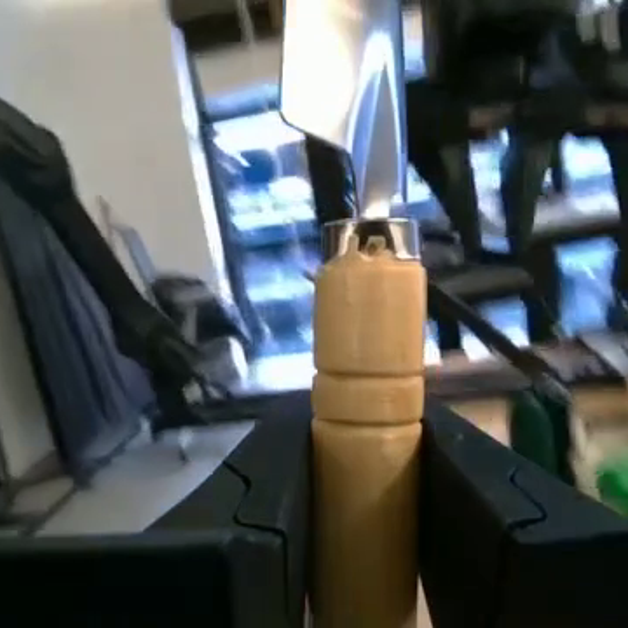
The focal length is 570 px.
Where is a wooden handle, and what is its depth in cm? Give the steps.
Position in the image: (368, 386)
Edges: (313, 431), (420, 434)
Span in pixels = sqrt((420 - 313)^2 + (434 - 431)^2) = 107 px
Real span ≈ 1.6 cm
Depth = focal length * real span / span in pixels = 570 * 1.6 / 107 = 8.5 cm
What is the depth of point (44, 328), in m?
2.54
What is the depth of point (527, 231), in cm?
29.0
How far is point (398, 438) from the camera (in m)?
0.08
